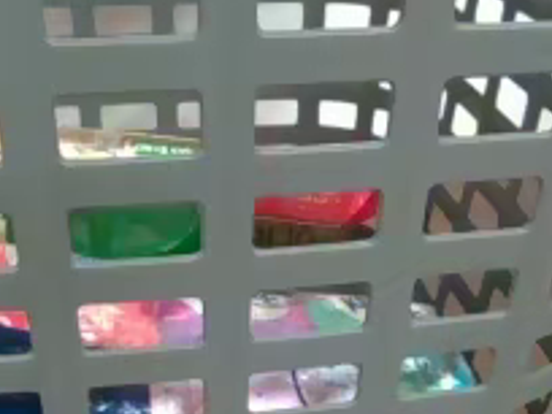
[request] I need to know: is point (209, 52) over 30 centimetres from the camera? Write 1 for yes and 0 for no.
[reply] 0
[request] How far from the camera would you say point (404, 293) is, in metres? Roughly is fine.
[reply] 0.19
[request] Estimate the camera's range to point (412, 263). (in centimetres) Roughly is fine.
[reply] 19
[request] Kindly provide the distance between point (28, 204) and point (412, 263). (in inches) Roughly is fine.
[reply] 3
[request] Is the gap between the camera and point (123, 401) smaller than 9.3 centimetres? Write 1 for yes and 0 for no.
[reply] 0
